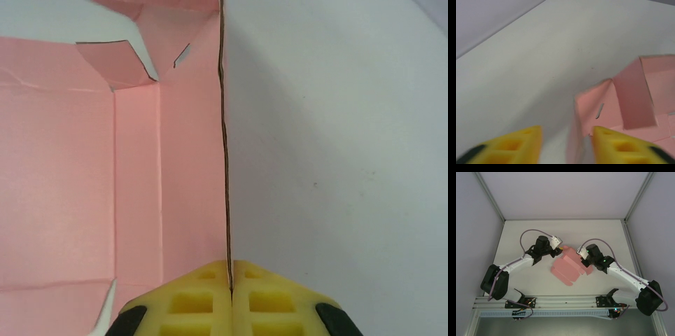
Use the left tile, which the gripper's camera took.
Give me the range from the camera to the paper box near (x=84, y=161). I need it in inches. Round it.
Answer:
8 in
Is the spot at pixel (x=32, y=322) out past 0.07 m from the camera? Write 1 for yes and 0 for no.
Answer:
1
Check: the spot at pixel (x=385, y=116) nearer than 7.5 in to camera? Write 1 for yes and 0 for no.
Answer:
0
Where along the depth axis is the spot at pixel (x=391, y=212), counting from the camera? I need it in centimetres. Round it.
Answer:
28 cm
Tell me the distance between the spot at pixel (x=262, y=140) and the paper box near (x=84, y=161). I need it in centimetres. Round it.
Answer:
15 cm
